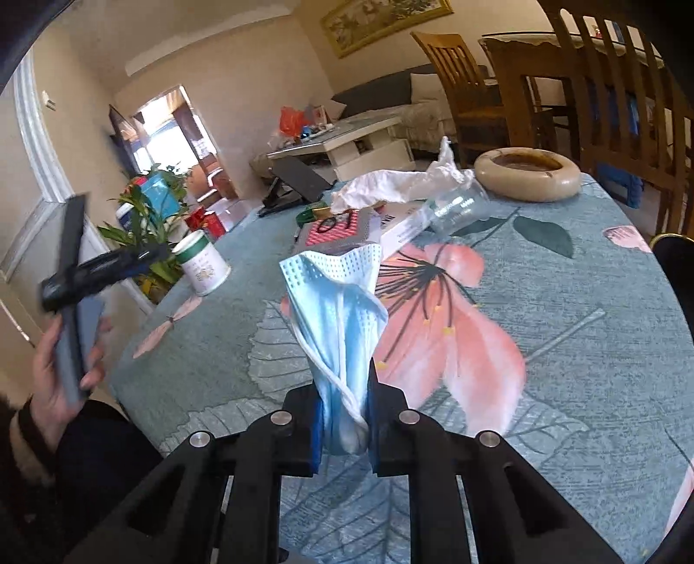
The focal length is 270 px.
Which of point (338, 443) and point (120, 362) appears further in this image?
point (120, 362)

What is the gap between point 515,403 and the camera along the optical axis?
0.363ft

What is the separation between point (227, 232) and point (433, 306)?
0.47 metres

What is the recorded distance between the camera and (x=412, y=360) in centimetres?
15.6

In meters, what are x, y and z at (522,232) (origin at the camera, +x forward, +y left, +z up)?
(0.199, -0.166, 0.061)

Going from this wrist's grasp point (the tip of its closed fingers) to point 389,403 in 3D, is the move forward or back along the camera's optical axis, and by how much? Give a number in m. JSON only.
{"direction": "back", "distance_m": 0.044}

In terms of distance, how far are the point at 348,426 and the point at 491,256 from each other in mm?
179

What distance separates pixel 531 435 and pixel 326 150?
1.52 m

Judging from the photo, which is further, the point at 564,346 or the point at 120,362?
the point at 120,362

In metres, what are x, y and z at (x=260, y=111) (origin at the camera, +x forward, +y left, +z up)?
(2.752, 1.089, 2.468)

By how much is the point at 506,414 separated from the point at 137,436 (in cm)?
31.1

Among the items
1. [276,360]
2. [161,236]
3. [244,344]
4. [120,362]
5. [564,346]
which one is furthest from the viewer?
[161,236]

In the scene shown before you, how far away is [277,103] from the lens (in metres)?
2.79

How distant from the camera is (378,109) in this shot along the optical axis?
2.44m

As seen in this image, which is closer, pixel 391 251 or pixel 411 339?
pixel 411 339

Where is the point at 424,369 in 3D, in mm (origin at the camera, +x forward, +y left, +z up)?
(148, -48, -42)

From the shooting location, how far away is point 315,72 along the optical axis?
9.157ft

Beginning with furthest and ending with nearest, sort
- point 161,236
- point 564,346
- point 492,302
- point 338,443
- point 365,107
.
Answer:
point 365,107, point 161,236, point 492,302, point 564,346, point 338,443

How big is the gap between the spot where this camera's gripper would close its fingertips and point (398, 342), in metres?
0.05

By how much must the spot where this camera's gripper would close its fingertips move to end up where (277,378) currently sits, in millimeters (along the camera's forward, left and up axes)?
(55, 49, -22)

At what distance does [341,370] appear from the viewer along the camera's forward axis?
0.09 meters

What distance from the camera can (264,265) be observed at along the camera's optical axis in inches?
12.83

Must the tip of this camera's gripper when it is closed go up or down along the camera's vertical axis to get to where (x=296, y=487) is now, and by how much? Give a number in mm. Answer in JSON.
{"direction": "down", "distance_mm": 69}

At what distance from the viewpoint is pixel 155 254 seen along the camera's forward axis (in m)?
0.24

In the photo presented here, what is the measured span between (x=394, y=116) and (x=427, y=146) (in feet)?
1.22

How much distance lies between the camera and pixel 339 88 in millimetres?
2898

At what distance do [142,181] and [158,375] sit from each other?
1.01 m
